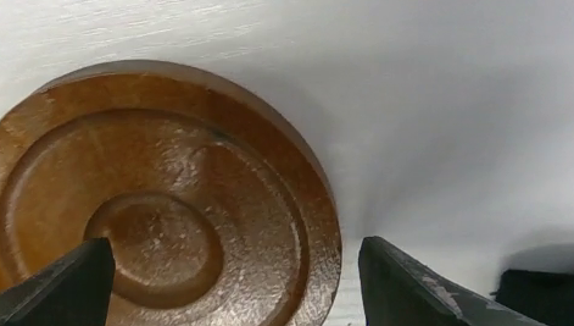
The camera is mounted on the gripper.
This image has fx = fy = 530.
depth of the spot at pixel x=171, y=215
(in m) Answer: 0.145
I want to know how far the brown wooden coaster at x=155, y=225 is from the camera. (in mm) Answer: 147
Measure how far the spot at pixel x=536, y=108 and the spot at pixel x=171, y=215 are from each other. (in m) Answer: 0.100
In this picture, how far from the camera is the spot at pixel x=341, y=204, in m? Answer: 0.151
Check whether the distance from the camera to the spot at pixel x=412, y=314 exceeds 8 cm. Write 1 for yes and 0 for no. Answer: 1
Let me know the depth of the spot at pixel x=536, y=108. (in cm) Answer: 14.0
